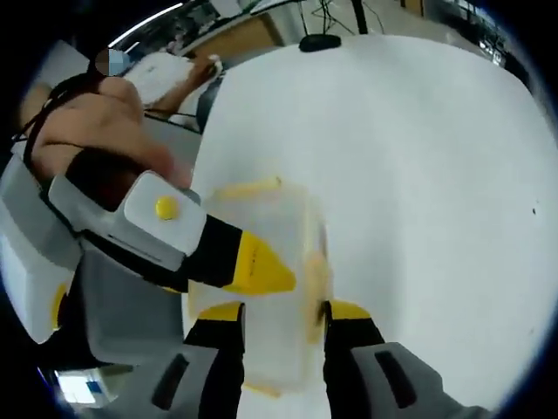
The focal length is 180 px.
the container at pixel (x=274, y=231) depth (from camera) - 8.4 in
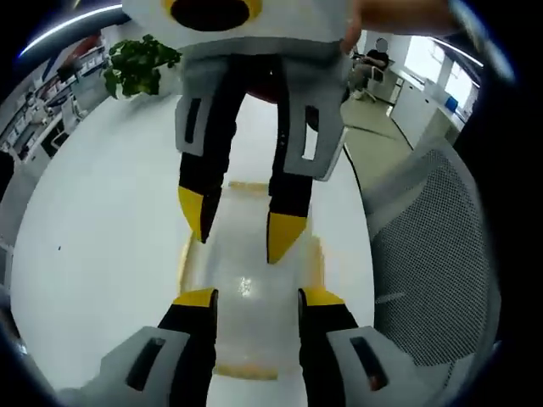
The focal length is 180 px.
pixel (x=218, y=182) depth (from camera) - 4.6 in
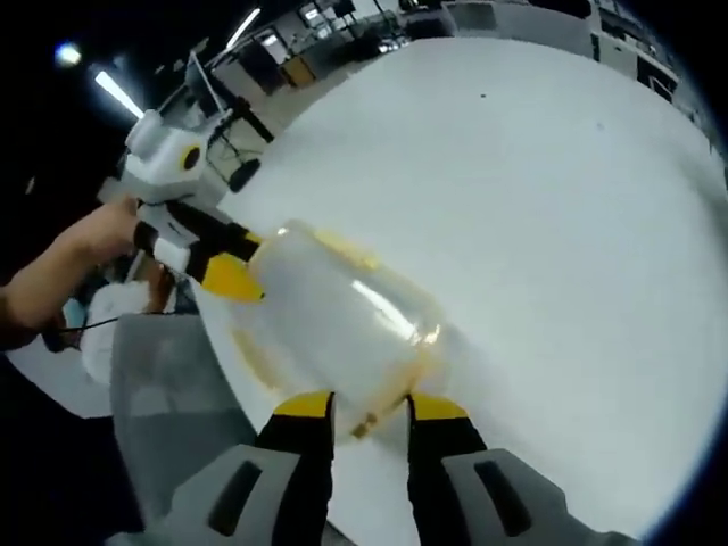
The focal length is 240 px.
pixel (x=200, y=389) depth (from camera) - 9.7 in
